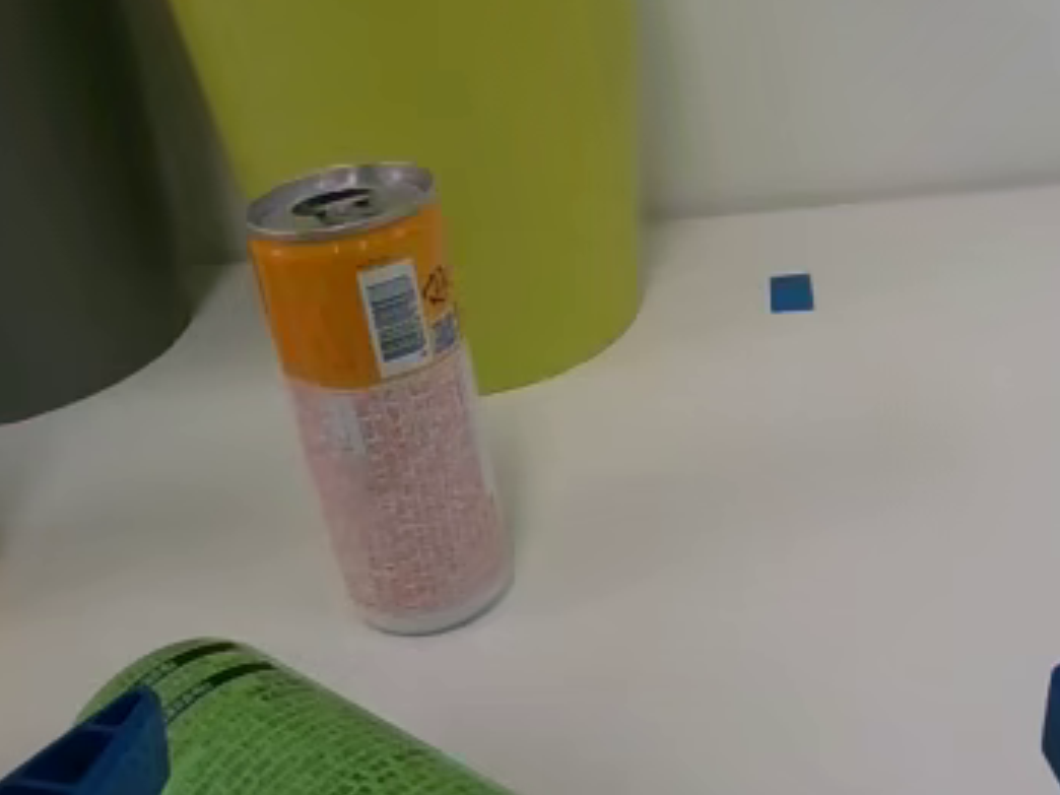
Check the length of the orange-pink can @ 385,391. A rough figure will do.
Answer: 5 inches
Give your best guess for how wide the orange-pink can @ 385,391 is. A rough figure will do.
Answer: 2 inches
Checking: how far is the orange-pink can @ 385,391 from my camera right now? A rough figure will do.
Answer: 13 inches
